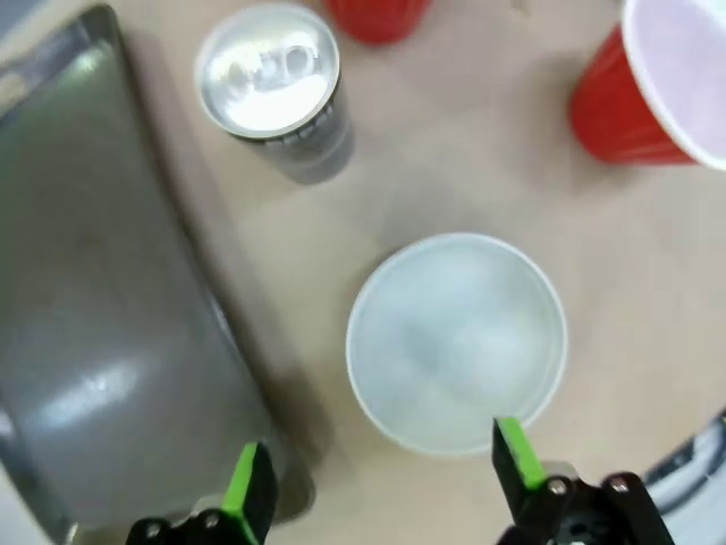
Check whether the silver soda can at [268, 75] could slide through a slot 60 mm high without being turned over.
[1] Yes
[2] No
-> 2
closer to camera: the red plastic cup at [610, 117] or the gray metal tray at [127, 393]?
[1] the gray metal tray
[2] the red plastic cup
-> 2
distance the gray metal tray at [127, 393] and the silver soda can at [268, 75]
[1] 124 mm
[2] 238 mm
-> 2
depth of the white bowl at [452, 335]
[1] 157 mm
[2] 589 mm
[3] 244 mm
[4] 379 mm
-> 3
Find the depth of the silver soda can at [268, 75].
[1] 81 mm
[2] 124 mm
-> 2
